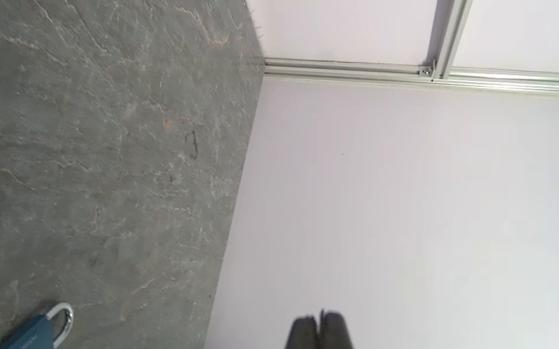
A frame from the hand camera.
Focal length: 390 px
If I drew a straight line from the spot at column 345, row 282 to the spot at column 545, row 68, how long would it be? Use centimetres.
I'd say 58.8 centimetres.
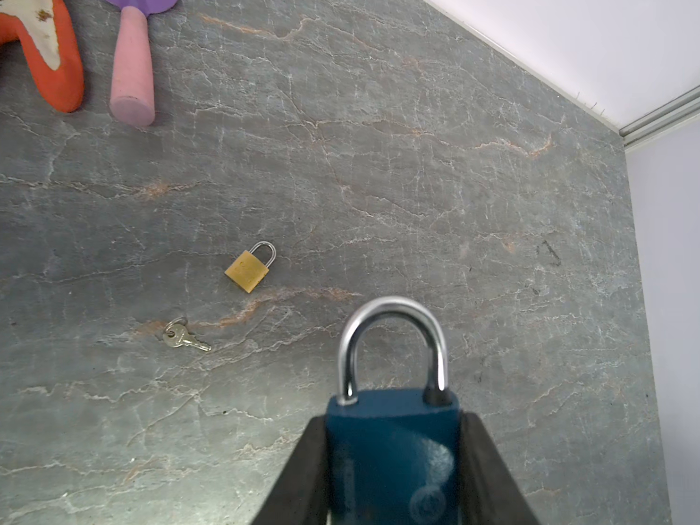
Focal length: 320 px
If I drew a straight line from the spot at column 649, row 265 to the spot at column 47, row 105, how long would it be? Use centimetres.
I'd say 78.8 centimetres.
